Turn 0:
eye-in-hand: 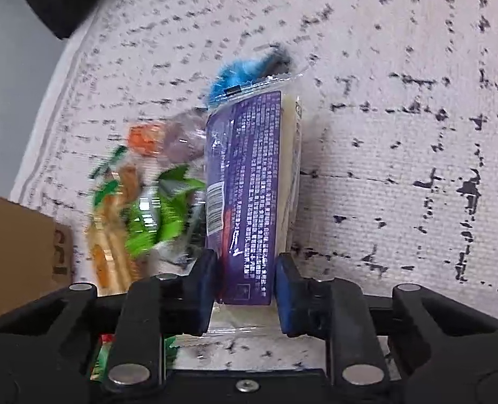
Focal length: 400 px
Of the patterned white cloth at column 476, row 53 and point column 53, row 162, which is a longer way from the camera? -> point column 53, row 162
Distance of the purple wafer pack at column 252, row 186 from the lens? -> about 15.4 cm
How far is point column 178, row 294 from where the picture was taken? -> about 10.0 cm
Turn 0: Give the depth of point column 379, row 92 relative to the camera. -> about 20.3 cm
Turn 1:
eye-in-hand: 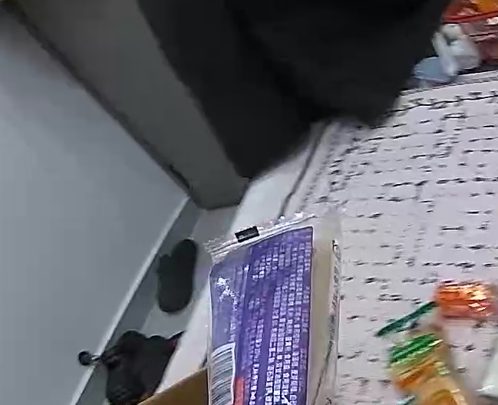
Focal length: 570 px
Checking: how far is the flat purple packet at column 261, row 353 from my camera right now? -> about 14.8 cm
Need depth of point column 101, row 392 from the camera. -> about 151.0 cm
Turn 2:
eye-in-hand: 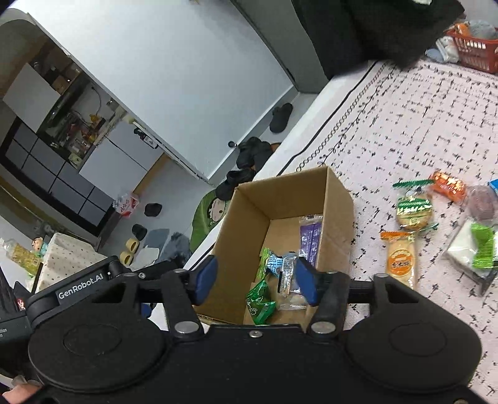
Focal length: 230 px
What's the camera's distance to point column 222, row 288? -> about 29.8 cm
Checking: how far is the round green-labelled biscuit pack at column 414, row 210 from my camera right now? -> about 23.2 cm
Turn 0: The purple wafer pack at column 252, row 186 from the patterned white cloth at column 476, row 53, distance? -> about 14.0 cm
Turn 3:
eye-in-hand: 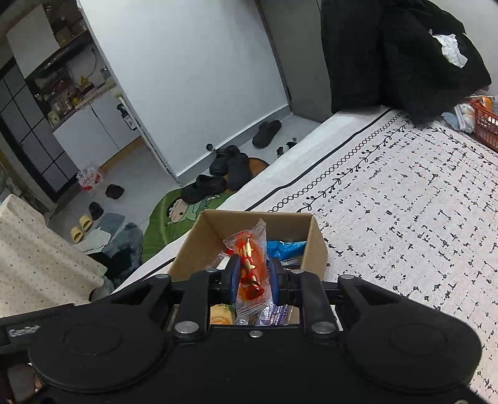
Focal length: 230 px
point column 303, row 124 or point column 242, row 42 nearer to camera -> point column 242, row 42
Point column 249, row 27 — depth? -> about 108.6 cm
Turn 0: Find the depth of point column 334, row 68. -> about 22.7 cm
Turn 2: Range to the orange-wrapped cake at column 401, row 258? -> about 20.2 cm
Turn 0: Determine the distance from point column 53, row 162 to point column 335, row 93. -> about 38.0 cm
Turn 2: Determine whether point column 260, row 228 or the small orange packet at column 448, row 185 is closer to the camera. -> the small orange packet at column 448, row 185
